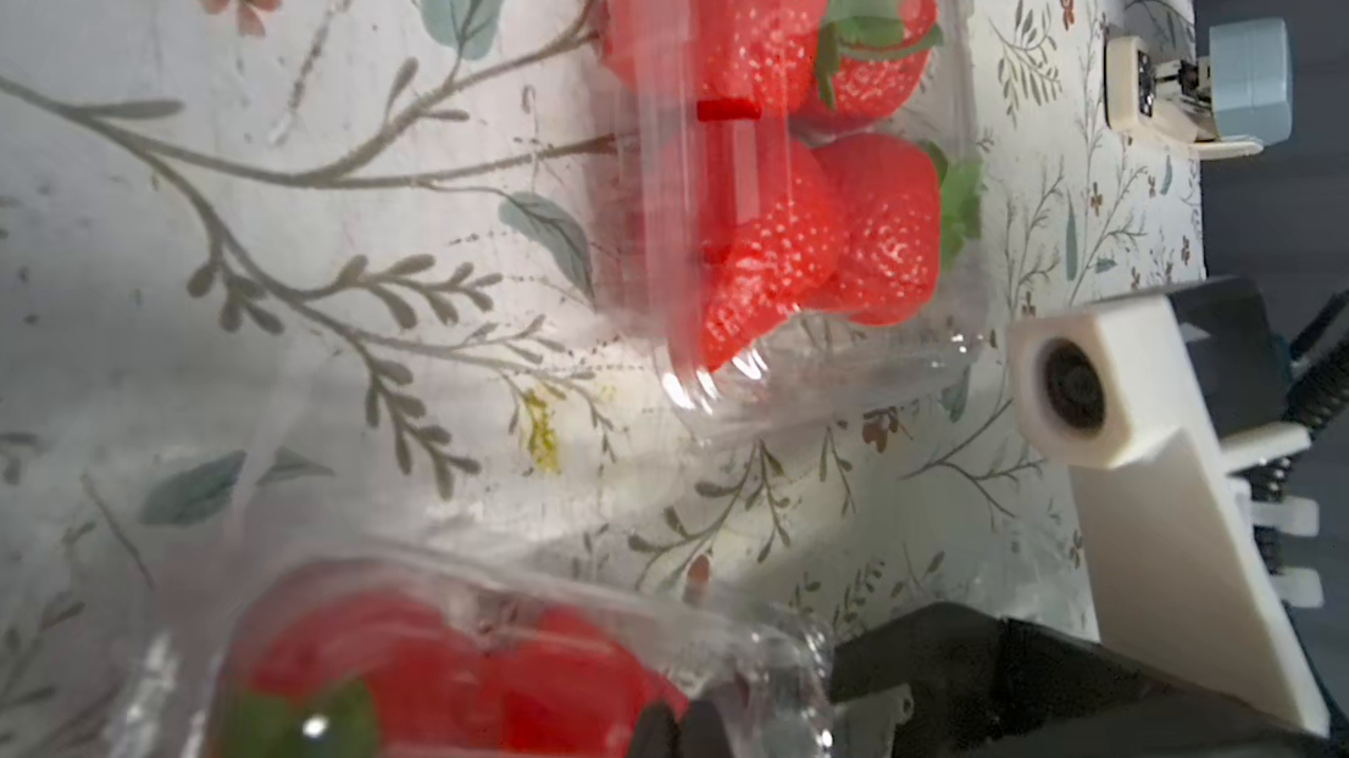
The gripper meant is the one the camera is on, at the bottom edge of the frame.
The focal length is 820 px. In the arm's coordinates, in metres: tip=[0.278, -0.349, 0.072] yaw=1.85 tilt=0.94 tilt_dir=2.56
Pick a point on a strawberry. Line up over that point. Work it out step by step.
Strawberry: at (912, 205)
Spot straight below the gripper: (427, 631)
Offset right in the picture: about 0.082 m
Offset up in the picture: about 0.070 m
Picture right, in the arm's axes = (cos(yaw), sin(yaw)) = (cos(1.85), sin(1.85)) = (-0.276, 0.961)
Picture up, in the arm's axes = (-sin(yaw), cos(yaw)) = (-0.961, -0.276)
Move = offset right * picture right + offset up * picture up = 0.082 * (-0.276, 0.961) + 0.070 * (-0.961, -0.276) = (-0.090, 0.059) m
Goal = tip + move = (0.278, -0.349) + (-0.090, 0.059) = (0.188, -0.290) m
Distance to move = sqrt((-0.090)^2 + 0.059^2) = 0.108 m
Already lined up (within 0.02 m)? 0.108 >= 0.02, so no
